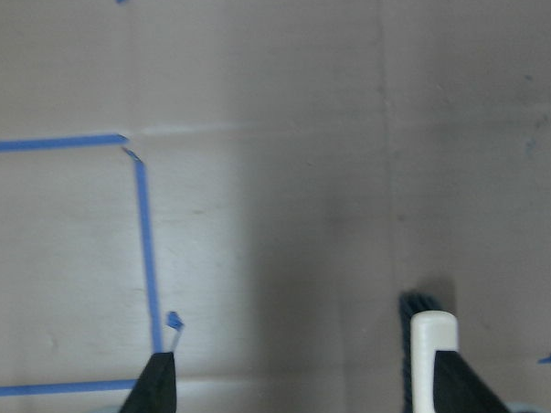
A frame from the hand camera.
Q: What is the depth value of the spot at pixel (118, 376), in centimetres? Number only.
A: 41.5
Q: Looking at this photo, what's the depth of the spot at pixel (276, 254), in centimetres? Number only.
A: 40.7
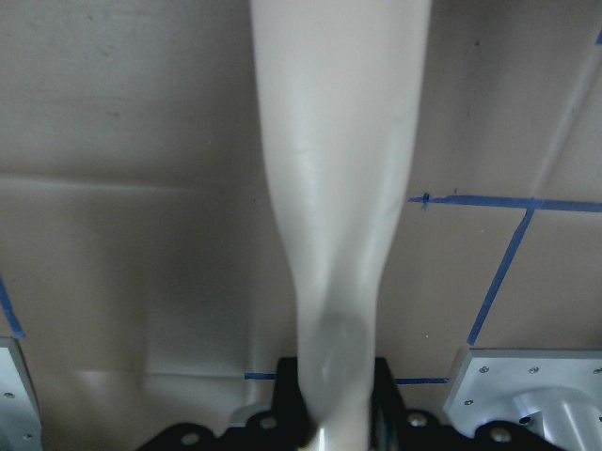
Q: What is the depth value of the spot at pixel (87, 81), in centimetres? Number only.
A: 28.8
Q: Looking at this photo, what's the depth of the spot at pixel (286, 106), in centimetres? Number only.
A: 14.3
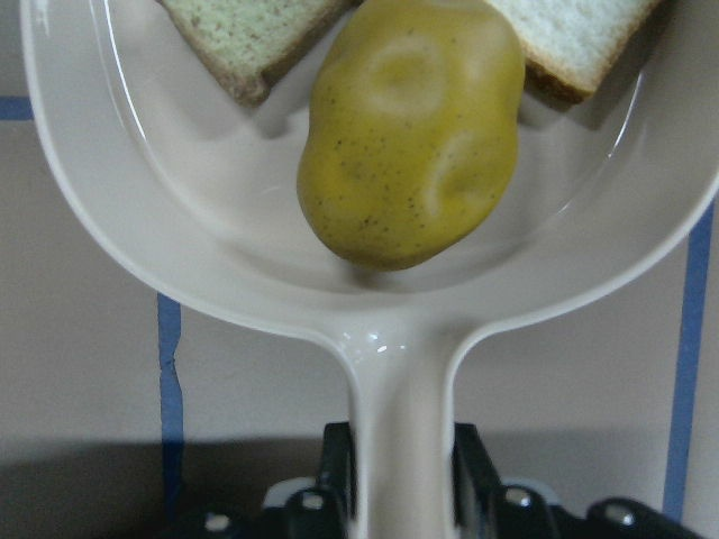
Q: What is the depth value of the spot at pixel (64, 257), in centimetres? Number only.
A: 23.5
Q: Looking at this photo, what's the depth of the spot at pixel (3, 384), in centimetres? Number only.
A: 24.1
